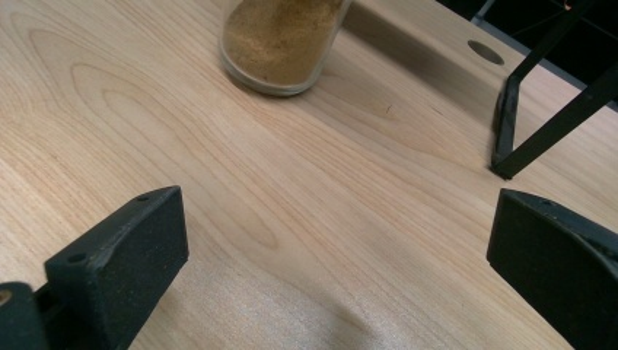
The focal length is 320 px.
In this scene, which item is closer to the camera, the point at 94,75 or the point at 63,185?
the point at 63,185

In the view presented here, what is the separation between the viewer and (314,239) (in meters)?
0.088

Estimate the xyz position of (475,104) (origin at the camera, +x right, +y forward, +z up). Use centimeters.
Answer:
(9.6, 18.2, 4.1)

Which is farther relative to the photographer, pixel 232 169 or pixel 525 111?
pixel 525 111

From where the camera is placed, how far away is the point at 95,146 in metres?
0.083

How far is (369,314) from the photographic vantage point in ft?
0.263

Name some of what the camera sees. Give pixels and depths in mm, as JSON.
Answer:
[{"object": "jar", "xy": [280, 44], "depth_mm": 105}, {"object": "shelf leg", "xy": [510, 124], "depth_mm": 171}]

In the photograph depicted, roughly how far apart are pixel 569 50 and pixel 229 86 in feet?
4.300

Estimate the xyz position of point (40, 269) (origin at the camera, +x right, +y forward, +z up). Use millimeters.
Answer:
(-53, 63, -19)

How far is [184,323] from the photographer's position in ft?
0.214

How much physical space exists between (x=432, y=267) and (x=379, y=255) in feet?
0.059

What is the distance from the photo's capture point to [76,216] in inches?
2.79

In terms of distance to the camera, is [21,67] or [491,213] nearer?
[21,67]

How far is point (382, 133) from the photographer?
132mm

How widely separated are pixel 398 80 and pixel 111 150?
13.6 cm

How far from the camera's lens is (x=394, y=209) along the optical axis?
106mm

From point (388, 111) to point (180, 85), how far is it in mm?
88

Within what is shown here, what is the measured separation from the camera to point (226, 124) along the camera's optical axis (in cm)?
10.5
